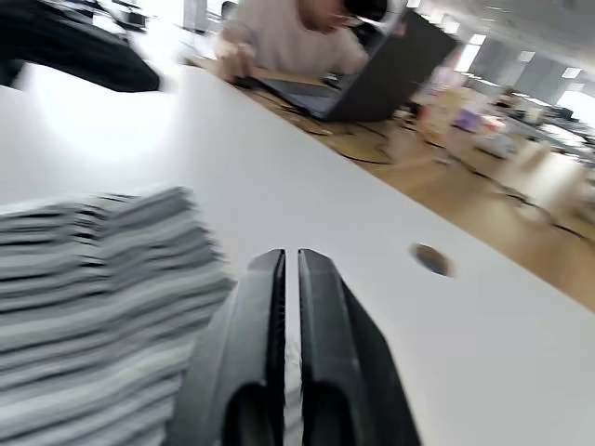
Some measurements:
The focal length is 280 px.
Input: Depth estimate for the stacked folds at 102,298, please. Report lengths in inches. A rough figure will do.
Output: 7 in
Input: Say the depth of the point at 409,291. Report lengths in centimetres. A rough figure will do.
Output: 26 cm
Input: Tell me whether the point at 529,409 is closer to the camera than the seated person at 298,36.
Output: Yep
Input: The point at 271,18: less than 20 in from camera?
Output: Nope
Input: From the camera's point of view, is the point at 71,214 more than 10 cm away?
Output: Yep
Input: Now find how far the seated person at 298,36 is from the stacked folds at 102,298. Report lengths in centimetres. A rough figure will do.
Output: 98 cm
